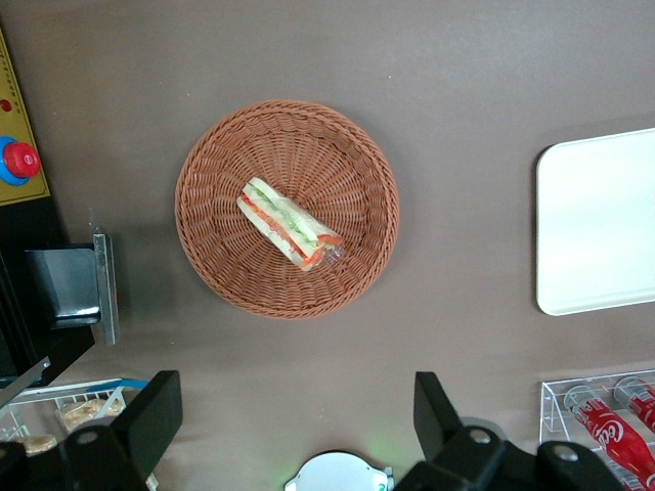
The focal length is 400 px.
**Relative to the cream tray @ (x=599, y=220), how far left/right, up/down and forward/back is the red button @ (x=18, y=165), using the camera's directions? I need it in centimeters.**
76.5 cm to the left / 5.7 cm up / 11.2 cm back

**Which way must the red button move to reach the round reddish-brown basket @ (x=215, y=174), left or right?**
right

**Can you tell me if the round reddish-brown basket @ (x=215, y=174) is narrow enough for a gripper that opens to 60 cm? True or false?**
true

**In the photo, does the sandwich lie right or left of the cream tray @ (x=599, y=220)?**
left

